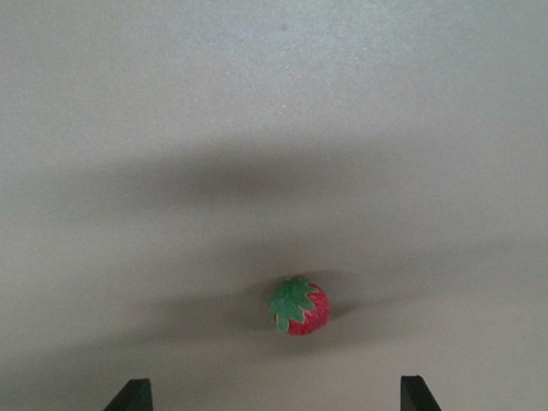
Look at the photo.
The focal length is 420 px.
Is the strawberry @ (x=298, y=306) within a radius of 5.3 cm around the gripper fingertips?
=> No
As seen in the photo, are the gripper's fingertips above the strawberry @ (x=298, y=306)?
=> No
